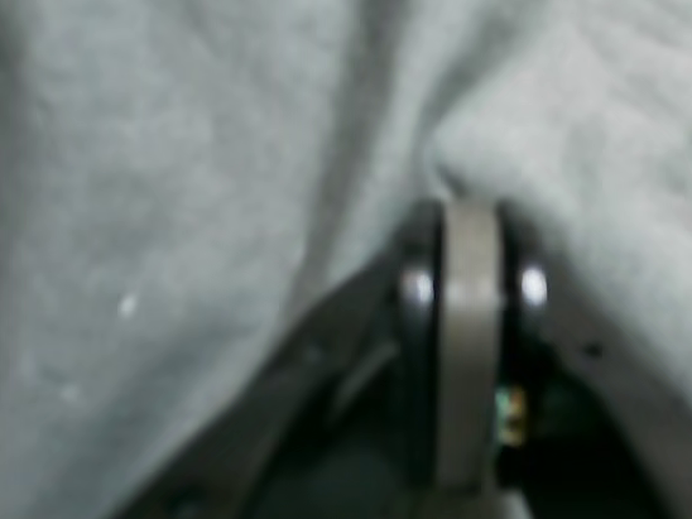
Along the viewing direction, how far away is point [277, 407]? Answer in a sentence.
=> The estimated depth of point [277, 407] from the camera is 7.7 cm.
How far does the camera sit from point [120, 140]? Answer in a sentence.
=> Point [120, 140] has a depth from the camera of 14.0 cm.
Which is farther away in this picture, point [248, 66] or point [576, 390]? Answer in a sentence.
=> Of point [248, 66] and point [576, 390], the camera is farther from point [248, 66].
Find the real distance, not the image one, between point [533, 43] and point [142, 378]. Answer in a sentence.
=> The distance separating point [533, 43] and point [142, 378] is roughly 10.0 cm.
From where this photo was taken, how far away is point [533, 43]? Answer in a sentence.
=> In this image, the depth of point [533, 43] is roughly 13.8 cm.
